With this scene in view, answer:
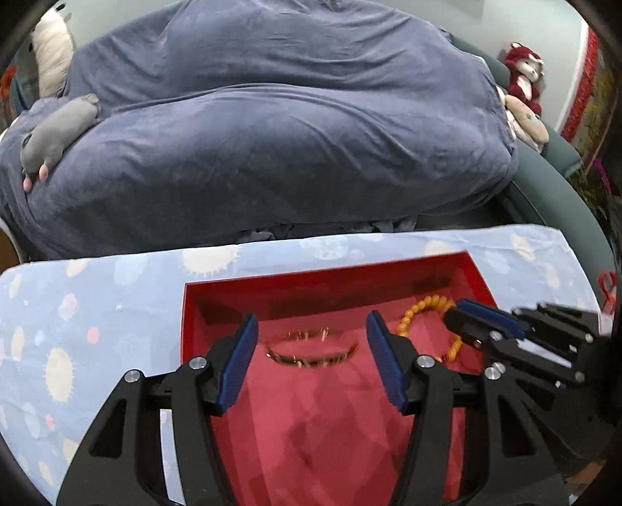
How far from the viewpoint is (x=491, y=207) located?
2.959ft

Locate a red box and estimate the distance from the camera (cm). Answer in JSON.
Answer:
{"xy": [326, 272], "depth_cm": 16.6}

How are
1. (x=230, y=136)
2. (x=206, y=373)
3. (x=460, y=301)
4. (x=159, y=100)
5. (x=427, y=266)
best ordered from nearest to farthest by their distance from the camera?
(x=206, y=373) < (x=460, y=301) < (x=427, y=266) < (x=230, y=136) < (x=159, y=100)

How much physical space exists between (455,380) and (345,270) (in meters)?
0.112

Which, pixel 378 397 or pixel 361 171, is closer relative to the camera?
pixel 378 397

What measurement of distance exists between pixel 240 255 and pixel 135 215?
0.549 meters

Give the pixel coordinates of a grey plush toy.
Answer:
[58, 132]

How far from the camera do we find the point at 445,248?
0.839 feet

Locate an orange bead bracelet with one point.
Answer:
(423, 307)

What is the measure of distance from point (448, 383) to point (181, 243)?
0.755m

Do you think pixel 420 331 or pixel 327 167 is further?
pixel 327 167

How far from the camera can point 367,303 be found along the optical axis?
203 mm

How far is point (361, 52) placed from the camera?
0.710 meters

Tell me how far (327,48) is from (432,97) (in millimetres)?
477

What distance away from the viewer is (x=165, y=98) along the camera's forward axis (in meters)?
0.682

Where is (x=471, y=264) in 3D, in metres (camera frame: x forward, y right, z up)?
(0.184, 0.148, -0.010)

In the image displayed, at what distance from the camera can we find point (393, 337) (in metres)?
0.092

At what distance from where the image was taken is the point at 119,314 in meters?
0.170

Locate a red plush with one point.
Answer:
[523,74]

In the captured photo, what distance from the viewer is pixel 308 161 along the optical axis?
58.3 centimetres

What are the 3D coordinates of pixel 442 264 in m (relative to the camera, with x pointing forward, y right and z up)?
(0.192, 0.119, -0.011)

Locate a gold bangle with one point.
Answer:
(311, 356)
